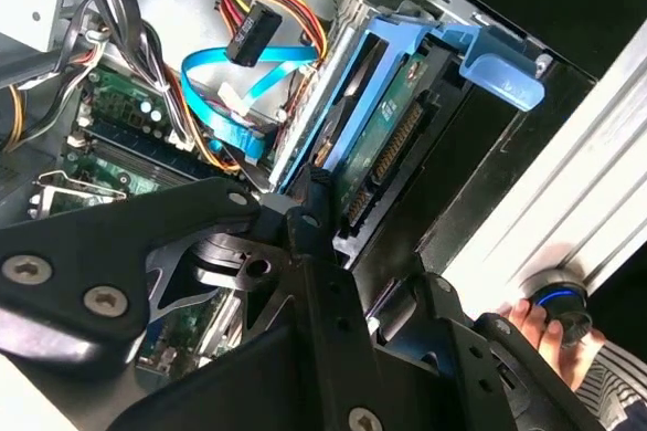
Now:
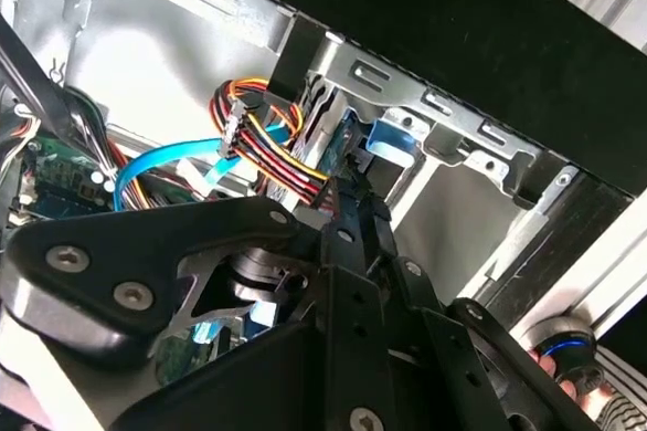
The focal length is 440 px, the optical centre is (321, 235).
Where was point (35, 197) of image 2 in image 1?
[92, 121]
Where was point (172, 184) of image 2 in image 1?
[214, 106]
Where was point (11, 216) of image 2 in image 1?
[69, 138]
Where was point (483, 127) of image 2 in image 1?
[475, 15]
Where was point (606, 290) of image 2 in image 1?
[597, 245]
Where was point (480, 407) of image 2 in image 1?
on the gripper
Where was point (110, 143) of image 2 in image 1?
[165, 64]
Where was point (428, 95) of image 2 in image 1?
out of view
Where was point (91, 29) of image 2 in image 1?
out of view
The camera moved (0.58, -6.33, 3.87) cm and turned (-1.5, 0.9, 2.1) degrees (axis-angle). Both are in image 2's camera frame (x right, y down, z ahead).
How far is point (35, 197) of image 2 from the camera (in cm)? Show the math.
Match in image 1: (92, 121)
Lens distortion: small
With the camera's turn undone = (92, 121) rotated by (1.5, -0.9, -2.1) degrees = (77, 116)
Parallax in y = 116 - 197 = -81 px
Pixels from centre = 116 - 235 = -119 px
Depth = (focal length * move down - pixels from centre * move ahead) / parallax = (440 * (-6.33) - (-119) * 3.87) / (-81) = (-2785.2 - (-460.53)) / (-81) = -2324.67 / (-81) = 28.7 cm
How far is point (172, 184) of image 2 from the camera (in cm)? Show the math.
Match in image 1: (214, 106)
Lens distortion: small
With the camera's turn undone = (214, 106) rotated by (1.5, -0.9, -2.1) degrees = (201, 97)
Parallax in y = 97 - 184 = -87 px
Pixels from centre = 97 - 235 = -138 px
Depth = (focal length * move down - pixels from centre * move ahead) / parallax = (440 * (-6.33) - (-138) * 3.87) / (-87) = (-2785.2 - (-534.06)) / (-87) = -2251.14 / (-87) = 25.9 cm
